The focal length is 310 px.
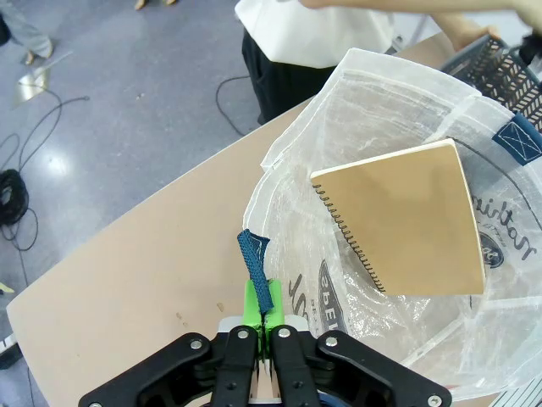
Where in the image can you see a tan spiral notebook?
(406, 216)

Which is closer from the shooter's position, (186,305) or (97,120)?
(186,305)

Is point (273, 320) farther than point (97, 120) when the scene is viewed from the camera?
No

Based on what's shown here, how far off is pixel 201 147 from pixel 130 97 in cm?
60.0

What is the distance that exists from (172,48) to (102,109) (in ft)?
1.907

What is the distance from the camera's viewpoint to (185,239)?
1.347 feet

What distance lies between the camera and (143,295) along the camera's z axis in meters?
0.395

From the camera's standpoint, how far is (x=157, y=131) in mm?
1532

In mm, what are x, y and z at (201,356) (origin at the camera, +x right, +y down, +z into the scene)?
(-21, 48, 92)

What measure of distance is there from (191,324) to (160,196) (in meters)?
0.185

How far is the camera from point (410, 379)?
7.5 cm

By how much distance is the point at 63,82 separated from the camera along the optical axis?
1.722 metres

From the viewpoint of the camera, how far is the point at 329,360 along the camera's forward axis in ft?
0.301

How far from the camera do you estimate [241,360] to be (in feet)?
0.292

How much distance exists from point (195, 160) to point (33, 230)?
108.5cm

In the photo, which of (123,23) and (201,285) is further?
(123,23)

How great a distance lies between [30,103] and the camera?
1711mm

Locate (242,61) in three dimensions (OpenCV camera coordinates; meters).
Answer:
(-0.126, -0.849, 1.618)
